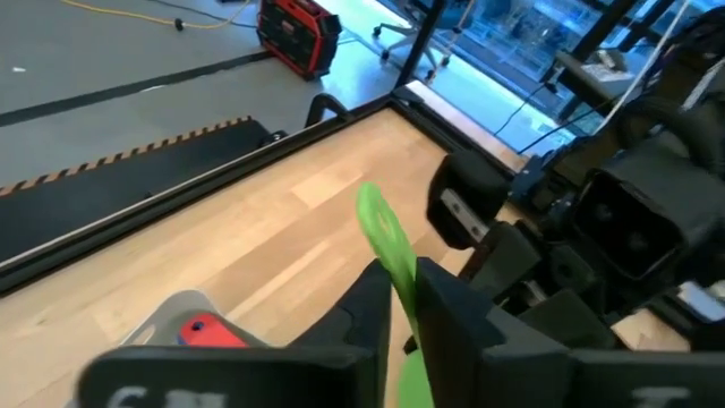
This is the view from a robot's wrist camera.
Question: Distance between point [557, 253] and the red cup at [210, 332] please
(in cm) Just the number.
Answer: 29.1

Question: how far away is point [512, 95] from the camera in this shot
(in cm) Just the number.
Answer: 313.3

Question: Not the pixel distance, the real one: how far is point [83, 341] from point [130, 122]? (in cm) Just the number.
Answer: 157.6

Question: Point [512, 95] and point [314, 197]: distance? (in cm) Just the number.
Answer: 305.2

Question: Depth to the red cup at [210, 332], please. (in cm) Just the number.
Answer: 32.9

